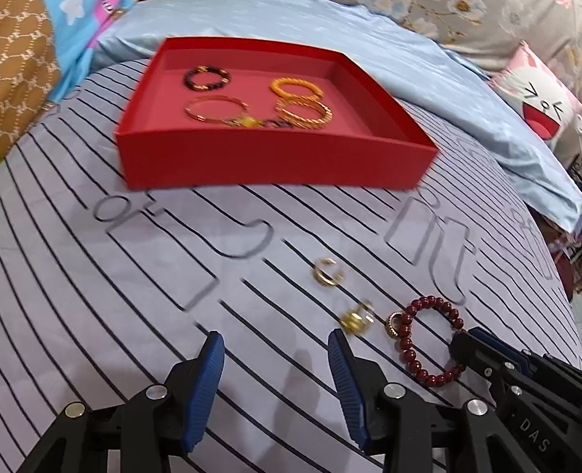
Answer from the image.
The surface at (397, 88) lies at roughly 0.392 meters from the camera.
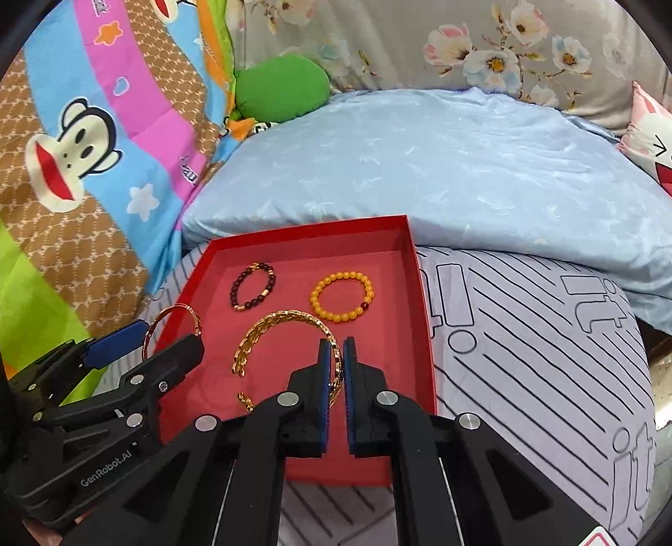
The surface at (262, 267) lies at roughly 0.319 meters from the camera.
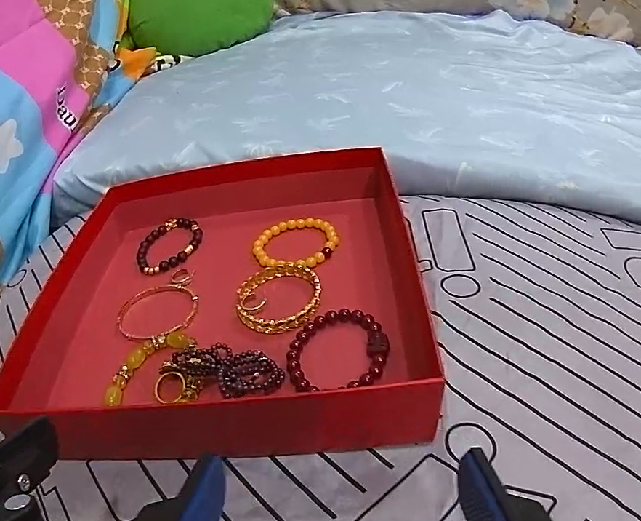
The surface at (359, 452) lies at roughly 0.201 meters from the camera.
